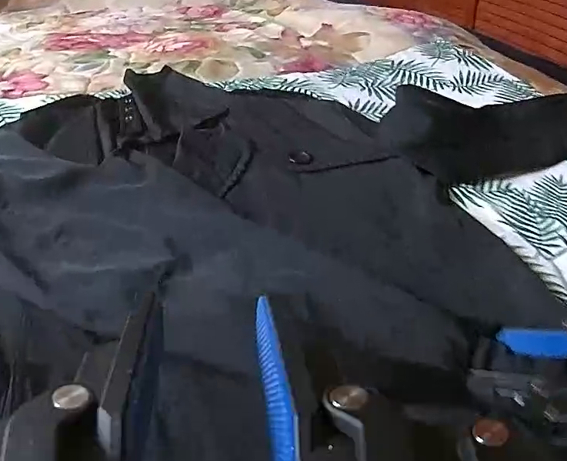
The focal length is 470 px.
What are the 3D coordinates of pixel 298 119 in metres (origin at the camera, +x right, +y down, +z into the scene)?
(0.019, -0.126, 0.530)

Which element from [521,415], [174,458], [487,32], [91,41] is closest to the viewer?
[174,458]

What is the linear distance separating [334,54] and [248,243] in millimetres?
601

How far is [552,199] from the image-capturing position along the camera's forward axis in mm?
466

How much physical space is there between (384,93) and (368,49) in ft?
0.644

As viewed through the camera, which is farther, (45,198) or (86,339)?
(45,198)

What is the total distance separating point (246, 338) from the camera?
0.276 m

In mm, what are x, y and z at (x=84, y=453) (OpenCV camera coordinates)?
(-32, 38, 68)

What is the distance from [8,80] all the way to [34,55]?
0.141 metres

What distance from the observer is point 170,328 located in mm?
275

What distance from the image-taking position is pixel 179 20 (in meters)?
1.067

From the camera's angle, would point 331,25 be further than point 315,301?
Yes

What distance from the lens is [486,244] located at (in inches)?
14.59

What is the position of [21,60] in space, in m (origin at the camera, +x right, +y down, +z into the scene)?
(-0.470, -0.305, 0.719)

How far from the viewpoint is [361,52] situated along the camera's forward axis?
0.826m

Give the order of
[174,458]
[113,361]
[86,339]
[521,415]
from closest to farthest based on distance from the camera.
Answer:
[113,361] < [174,458] < [521,415] < [86,339]

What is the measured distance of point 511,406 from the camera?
0.742 ft

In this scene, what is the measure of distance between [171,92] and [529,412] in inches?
21.02

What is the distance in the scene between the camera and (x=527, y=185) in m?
0.484

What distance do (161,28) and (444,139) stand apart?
780mm

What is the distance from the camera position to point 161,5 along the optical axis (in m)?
1.242

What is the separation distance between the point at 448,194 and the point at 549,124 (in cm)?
23.4

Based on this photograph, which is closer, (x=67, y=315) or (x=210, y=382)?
(x=210, y=382)
